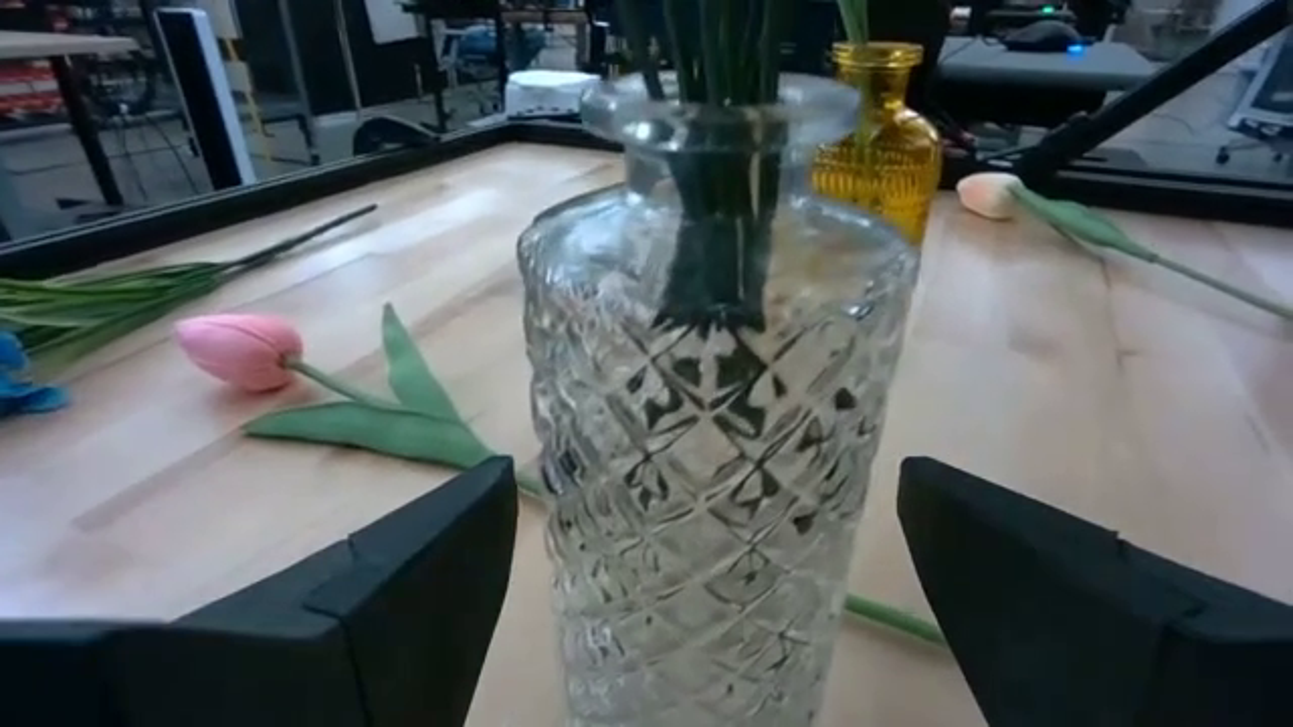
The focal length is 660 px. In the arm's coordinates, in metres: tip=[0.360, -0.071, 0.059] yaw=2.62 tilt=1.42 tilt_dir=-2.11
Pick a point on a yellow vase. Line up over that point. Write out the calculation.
Yellow vase: at (877, 170)
Going straight down, the gripper lands at: (712, 483)
Error right in the picture ≈ 0.076 m
Error up in the picture ≈ 0.171 m
Picture right, in the arm's axes = (cos(yaw), sin(yaw)) = (cos(2.62), sin(2.62)) = (-0.867, 0.498)
Picture up, in the arm's axes = (-sin(yaw), cos(yaw)) = (-0.498, -0.867)
Move = error right × picture right + error up × picture up = 0.076 × (-0.867, 0.498) + 0.171 × (-0.498, -0.867) = (-0.151, -0.110) m
Target = tip + move = (0.360, -0.071) + (-0.151, -0.110) = (0.209, -0.181) m
Length of the move = √((-0.151)² + (-0.110)²) = 0.187 m
Lined up to begin with (within 0.02 m)? 0.187 ≥ 0.02, so no
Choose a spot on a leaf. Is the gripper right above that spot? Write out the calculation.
Leaf: at (407, 435)
Going straight down, the gripper lands at: (712, 483)
Error right in the picture ≈ -0.093 m
Error up in the picture ≈ 0.103 m
Picture right, in the arm's axes = (cos(yaw), sin(yaw)) = (cos(2.62), sin(2.62)) = (-0.867, 0.498)
Picture up, in the arm's axes = (-sin(yaw), cos(yaw)) = (-0.498, -0.867)
Move = error right × picture right + error up × picture up = -0.093 × (-0.867, 0.498) + 0.103 × (-0.498, -0.867) = (0.029, -0.136) m
Target = tip + move = (0.360, -0.071) + (0.029, -0.136) = (0.389, -0.207) m
Length of the move = √(0.029² + (-0.136)²) = 0.139 m
Lined up (within 0.02 m)? 0.139 ≥ 0.02, so no
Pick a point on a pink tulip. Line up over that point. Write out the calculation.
Pink tulip: at (239, 346)
Going straight down, the gripper lands at: (712, 483)
Error right in the picture ≈ -0.169 m
Error up in the picture ≈ 0.140 m
Picture right, in the arm's axes = (cos(yaw), sin(yaw)) = (cos(2.62), sin(2.62)) = (-0.867, 0.498)
Picture up, in the arm's axes = (-sin(yaw), cos(yaw)) = (-0.498, -0.867)
Move = error right × picture right + error up × picture up = -0.169 × (-0.867, 0.498) + 0.140 × (-0.498, -0.867) = (0.077, -0.206) m
Target = tip + move = (0.360, -0.071) + (0.077, -0.206) = (0.437, -0.277) m
Length of the move = √(0.077² + (-0.206)²) = 0.220 m
Lined up to begin with (within 0.02 m)? 0.220 ≥ 0.02, so no
